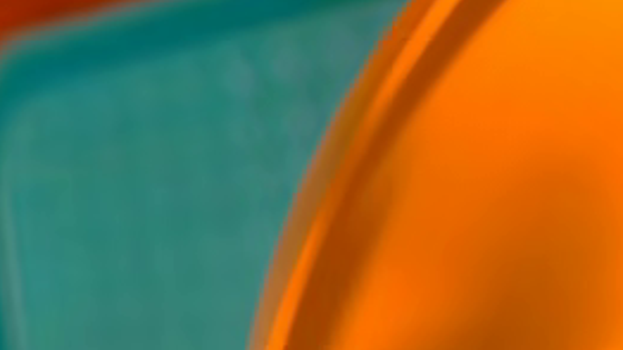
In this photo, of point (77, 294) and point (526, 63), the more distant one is point (77, 294).
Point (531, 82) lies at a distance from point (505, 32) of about 0.7 cm.
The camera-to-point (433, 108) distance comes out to 9.3 cm.
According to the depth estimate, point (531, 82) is 9.6 cm from the camera.
